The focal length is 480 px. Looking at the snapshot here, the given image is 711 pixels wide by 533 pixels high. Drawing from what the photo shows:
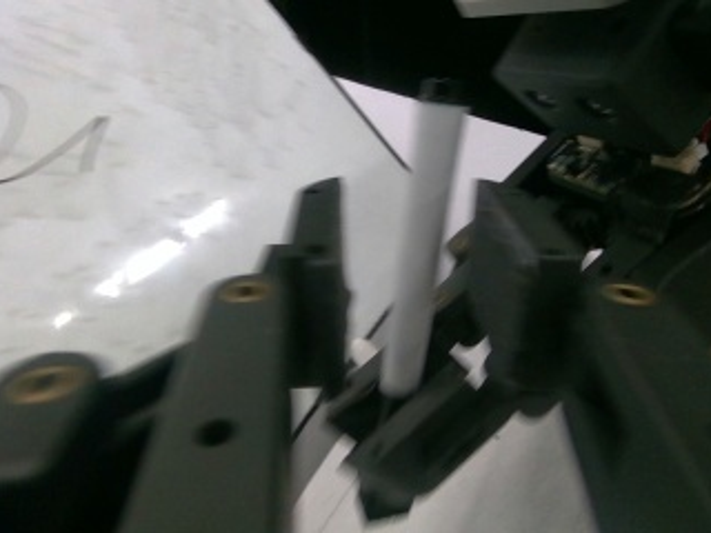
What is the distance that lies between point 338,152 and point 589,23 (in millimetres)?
182

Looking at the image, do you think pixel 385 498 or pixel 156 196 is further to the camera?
pixel 156 196

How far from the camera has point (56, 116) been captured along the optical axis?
0.648ft

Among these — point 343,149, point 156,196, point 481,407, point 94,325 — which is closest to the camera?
point 481,407

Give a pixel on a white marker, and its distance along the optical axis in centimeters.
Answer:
(423, 254), 10.7 centimeters

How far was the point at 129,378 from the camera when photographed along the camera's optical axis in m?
0.072

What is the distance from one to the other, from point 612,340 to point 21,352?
0.182 meters

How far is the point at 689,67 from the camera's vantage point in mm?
89

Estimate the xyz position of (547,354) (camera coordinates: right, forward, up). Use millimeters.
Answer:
(36, 87, -16)

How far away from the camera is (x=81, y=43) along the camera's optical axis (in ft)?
0.698

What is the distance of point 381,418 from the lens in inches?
5.08

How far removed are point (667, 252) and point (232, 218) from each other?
0.176m

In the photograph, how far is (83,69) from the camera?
20.9cm

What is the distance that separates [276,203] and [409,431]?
0.152m

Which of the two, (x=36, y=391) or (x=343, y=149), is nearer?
(x=36, y=391)

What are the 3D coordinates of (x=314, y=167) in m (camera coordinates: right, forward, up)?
(-0.022, 0.259, 0.053)

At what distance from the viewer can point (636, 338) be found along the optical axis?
65mm

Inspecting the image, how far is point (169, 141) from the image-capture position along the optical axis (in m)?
0.220
